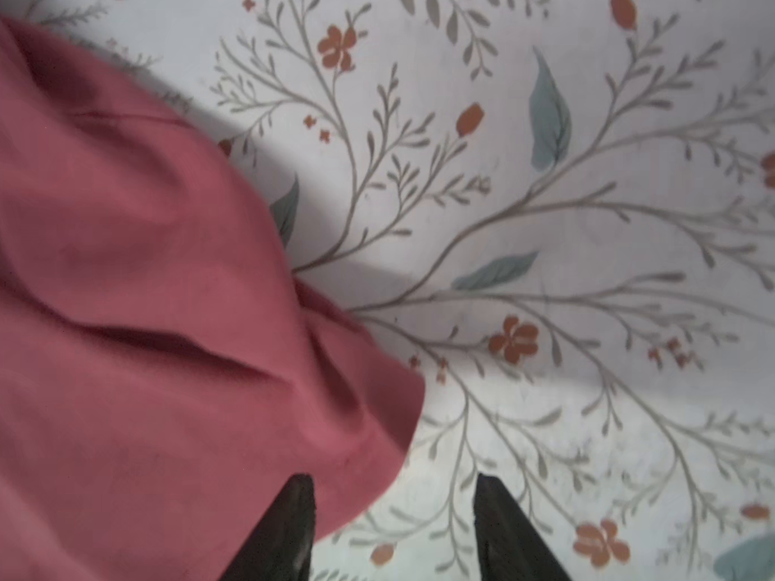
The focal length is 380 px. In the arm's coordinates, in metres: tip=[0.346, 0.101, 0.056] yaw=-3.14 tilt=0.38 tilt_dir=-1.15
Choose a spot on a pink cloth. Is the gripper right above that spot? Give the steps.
Pink cloth: pixel (104, 424)
Going straight down, the gripper lands at: (408, 422)
Offset right in the picture ≈ -0.115 m
Offset up in the picture ≈ -0.006 m
Picture right, in the arm's axes = (cos(yaw), sin(yaw)) = (cos(-3.14), sin(-3.14)) = (-1.000, -0.002)
Picture up, in the arm's axes = (-sin(yaw), cos(yaw)) = (0.002, -1.000)
Move = offset right × picture right + offset up × picture up = -0.115 × (-1.000, -0.002) + (-0.006) × (0.002, -1.000) = (0.115, 0.006) m
Target = tip + move = (0.346, 0.101) + (0.115, 0.006) = (0.461, 0.107) m
Distance to move = √(0.115² + 0.006²) = 0.115 m
Lined up (within 0.02 m)? 0.115 ≥ 0.02, so no
